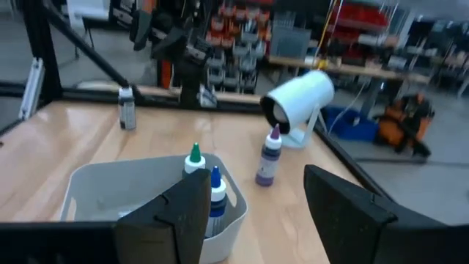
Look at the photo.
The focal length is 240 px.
- I need the width of the white cylinder at (305, 92). Use cm. Leave out the unit.
= 9.0
- How long is the white cylinder at (305, 92) at its longest point? Use cm. Leave out the unit.
= 15.8
- For this image, determine the depth of the white cylinder at (305, 92). Use cm. Leave out the unit.
= 53.8
- Between the white cylinder at (305, 92) and the purple-capped bottle at (272, 146), how far is it? Use cm. Leave out the unit.
= 19.5
